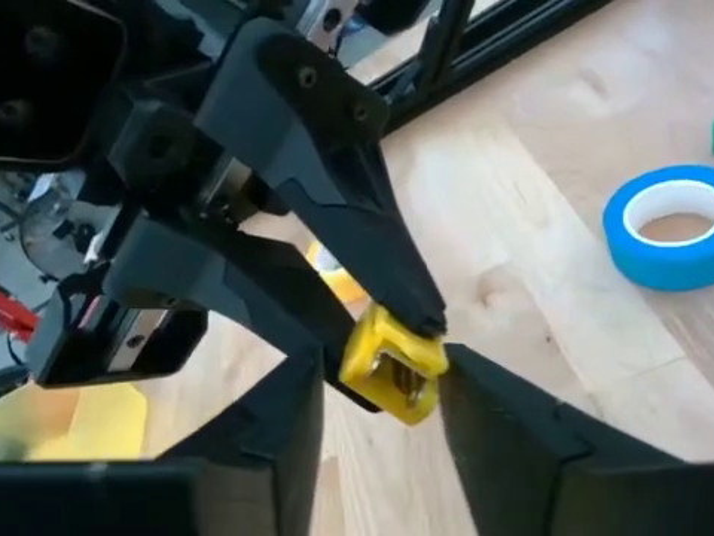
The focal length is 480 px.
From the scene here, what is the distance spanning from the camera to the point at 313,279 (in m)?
0.143

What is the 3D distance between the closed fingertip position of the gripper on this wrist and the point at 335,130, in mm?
61

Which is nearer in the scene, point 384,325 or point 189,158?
point 384,325

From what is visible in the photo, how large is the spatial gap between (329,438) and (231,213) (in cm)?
18.7

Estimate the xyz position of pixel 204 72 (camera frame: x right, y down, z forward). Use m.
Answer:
(-0.041, -0.052, 0.127)

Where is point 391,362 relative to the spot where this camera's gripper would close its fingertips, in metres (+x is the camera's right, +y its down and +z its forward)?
(0.003, -0.001, -0.010)

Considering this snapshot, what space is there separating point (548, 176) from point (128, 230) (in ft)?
0.917

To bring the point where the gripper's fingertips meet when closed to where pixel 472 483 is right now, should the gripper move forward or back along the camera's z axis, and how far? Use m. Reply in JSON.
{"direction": "back", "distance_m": 0.023}

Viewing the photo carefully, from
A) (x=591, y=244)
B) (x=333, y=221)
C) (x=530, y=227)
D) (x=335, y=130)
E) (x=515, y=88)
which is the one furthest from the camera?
(x=515, y=88)

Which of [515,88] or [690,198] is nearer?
[690,198]

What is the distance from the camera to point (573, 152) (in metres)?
0.331

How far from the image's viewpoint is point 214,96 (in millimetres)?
110

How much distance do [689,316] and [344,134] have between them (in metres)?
0.200

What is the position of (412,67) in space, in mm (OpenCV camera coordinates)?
(51, -186, 452)

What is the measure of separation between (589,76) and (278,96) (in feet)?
1.103

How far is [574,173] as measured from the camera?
0.320 m

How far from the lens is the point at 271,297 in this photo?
11.7cm

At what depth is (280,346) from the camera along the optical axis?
0.115m

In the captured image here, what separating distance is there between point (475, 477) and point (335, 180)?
6.7 cm

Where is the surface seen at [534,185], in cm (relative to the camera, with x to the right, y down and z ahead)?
(11.9, -5.6, 33.1)

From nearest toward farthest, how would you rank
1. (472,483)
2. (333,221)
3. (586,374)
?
1. (472,483)
2. (333,221)
3. (586,374)

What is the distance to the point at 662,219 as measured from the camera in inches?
10.66

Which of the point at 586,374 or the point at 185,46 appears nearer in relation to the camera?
the point at 185,46

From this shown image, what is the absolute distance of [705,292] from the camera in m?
0.237

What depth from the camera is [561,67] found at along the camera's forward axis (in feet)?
1.276

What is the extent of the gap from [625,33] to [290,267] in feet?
1.203

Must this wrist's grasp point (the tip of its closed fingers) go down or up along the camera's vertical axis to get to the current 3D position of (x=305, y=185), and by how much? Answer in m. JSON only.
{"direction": "up", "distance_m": 0.039}
